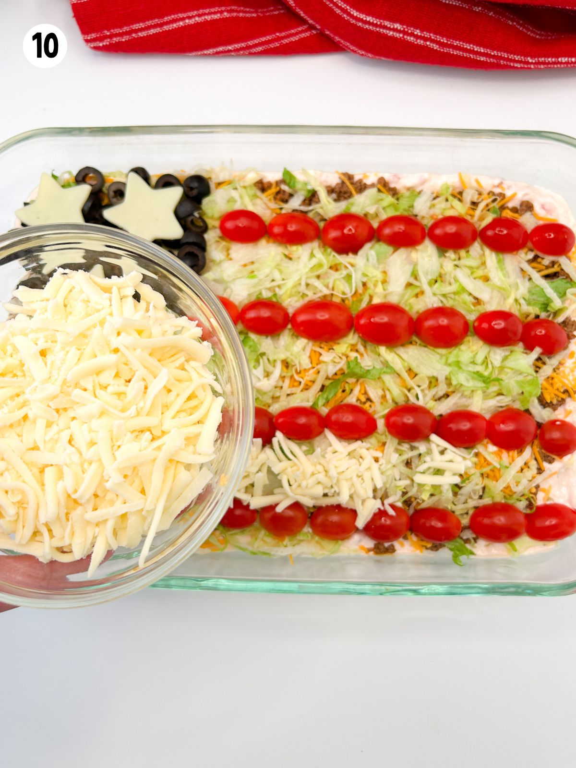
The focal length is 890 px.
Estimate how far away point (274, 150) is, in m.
0.480
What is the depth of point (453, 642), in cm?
46.5
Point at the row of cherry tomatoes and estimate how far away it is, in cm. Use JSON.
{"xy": [399, 324], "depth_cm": 44.3}
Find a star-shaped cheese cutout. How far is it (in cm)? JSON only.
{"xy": [147, 210], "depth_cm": 45.9}
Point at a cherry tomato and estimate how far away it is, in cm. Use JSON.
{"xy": [322, 320], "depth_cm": 44.3}
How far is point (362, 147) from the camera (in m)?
0.479
